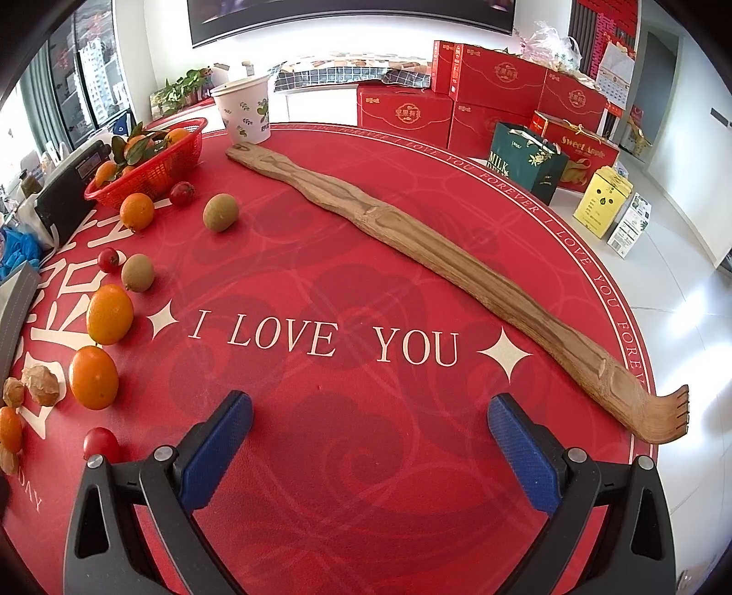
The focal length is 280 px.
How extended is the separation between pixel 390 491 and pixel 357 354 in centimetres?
6.2

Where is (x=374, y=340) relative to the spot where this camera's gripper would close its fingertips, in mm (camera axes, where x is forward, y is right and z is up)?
(2, 2, 24)

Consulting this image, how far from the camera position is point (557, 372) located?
118mm

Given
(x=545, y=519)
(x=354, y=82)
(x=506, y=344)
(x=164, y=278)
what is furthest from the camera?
(x=354, y=82)

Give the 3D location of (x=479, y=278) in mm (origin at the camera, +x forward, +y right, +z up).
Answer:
(141, 59, 18)

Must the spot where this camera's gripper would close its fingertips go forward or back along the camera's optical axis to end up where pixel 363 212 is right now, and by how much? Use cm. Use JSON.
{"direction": "forward", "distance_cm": 4.3}

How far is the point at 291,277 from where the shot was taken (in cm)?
15.3

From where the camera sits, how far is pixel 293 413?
0.111 m

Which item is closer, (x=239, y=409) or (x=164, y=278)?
(x=239, y=409)

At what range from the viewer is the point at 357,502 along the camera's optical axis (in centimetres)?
9.1

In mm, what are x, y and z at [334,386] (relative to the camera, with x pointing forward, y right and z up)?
(118, -15, -32)

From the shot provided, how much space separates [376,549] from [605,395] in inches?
4.98

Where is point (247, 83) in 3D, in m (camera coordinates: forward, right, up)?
(0.206, -0.129, 0.244)

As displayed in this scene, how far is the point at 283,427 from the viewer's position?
107mm

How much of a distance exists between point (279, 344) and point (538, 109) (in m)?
1.423

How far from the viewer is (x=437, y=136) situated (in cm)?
106.5

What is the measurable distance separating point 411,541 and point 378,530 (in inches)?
0.55

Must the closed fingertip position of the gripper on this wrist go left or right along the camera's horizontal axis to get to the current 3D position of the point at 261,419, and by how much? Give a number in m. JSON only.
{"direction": "left", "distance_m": 0.047}

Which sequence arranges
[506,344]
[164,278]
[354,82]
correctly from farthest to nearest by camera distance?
[354,82]
[164,278]
[506,344]

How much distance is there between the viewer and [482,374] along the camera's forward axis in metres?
0.120

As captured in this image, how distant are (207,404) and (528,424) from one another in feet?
0.440

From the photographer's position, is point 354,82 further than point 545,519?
Yes

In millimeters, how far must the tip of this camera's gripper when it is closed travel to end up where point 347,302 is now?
46

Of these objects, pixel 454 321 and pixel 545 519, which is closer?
pixel 545 519

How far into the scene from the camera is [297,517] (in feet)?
0.282

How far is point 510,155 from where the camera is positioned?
0.872m

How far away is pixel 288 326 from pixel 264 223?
9.0 centimetres
